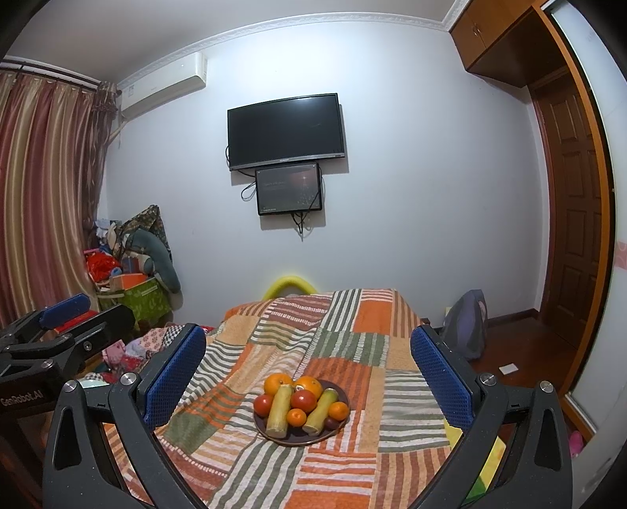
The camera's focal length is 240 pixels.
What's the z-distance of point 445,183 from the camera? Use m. Close to 1.392 m.
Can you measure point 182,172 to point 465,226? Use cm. Looks like 201.8 cm.
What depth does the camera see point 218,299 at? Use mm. Approximately 1664 mm.
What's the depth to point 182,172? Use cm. About 151.6 cm.
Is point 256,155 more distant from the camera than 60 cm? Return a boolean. True
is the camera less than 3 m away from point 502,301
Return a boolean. True
